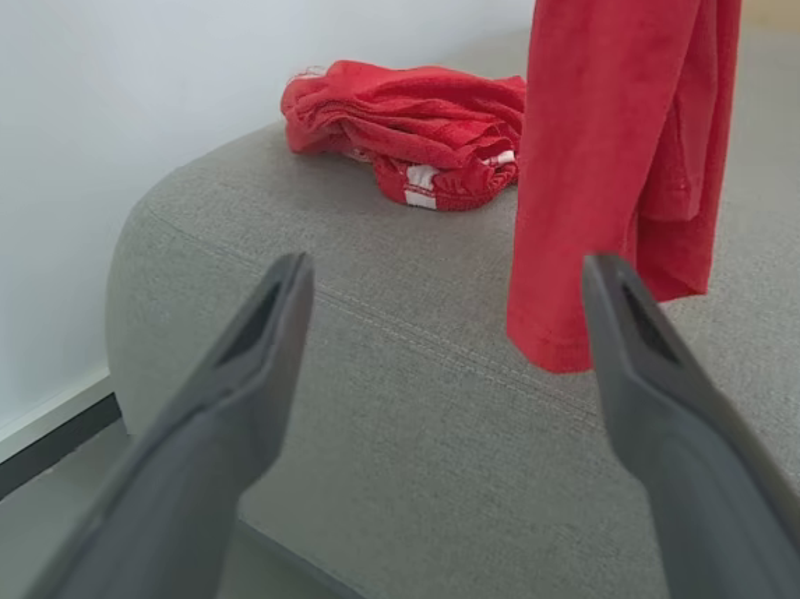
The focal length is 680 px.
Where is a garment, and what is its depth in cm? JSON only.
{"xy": [423, 122], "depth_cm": 46.9}
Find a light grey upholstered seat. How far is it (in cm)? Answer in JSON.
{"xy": [448, 496], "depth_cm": 41.2}
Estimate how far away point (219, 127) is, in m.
0.745
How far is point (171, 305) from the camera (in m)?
0.488
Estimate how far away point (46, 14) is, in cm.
54.0
